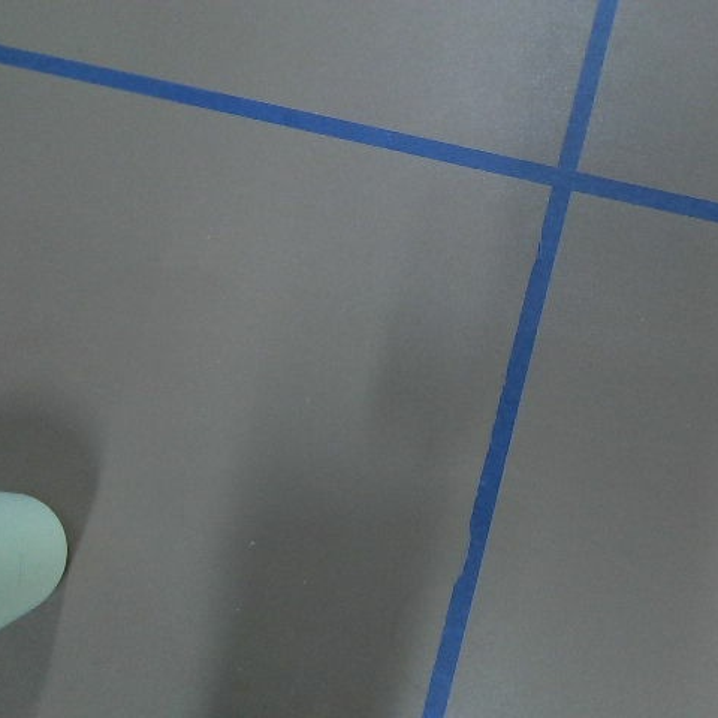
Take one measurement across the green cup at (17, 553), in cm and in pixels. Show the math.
Physical size ≈ 5.5 cm
Edges: (17, 494), (17, 618)
Apparent size = 618 - 494 = 124 px
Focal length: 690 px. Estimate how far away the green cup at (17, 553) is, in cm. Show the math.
Distance = focal length * physical size / apparent size = 690 * 5.5 / 124 = 30.6 cm
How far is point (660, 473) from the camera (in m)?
0.336
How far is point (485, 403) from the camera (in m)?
0.343
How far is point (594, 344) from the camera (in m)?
0.345
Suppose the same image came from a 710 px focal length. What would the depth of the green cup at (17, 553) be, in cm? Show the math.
Distance = focal length * physical size / apparent size = 710 * 5.5 / 124 = 31.5 cm
